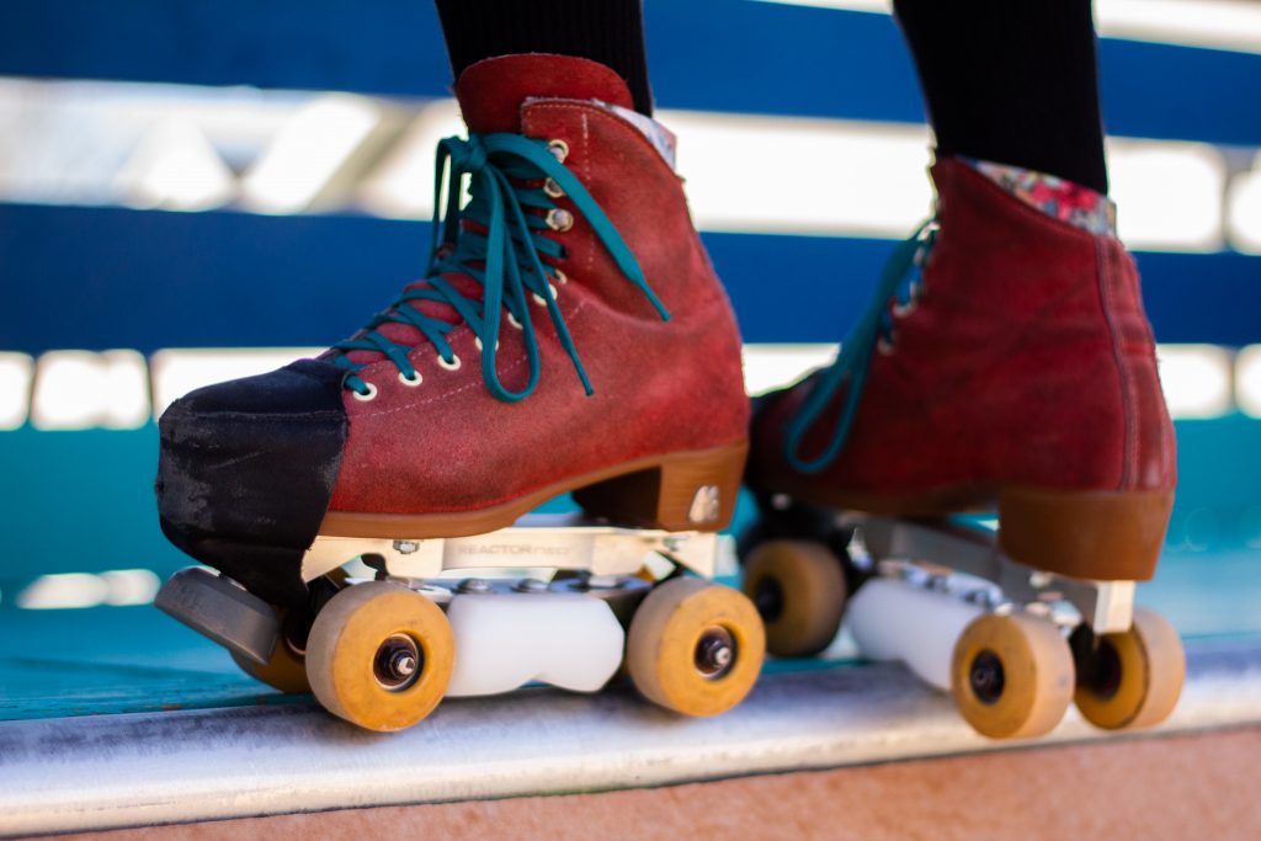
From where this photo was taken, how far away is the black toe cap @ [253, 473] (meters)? 0.746
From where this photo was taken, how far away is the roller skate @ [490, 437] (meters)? 0.797
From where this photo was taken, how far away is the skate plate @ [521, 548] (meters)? 0.837
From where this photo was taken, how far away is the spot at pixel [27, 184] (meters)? 1.199
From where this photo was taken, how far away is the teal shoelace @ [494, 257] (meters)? 0.806
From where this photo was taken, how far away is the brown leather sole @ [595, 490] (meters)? 0.899
